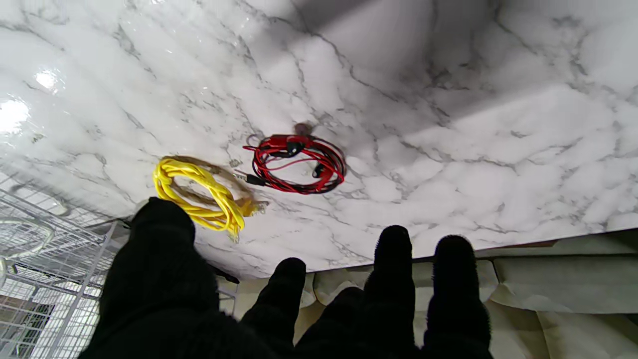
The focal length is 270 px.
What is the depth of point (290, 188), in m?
0.263
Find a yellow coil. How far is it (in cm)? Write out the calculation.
Position in the image: (167, 170)
Edges: (157, 166), (244, 226)
Size in pixels = sqrt((244 - 157)**2 + (226 - 166)**2) = 106 px
Physical size ~ 9.5 cm
Distance from the camera = focal length * physical size / size in pixels = 270 * 9.5 / 106 = 24.2 cm
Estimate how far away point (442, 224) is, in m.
0.318
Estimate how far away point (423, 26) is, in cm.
14.4
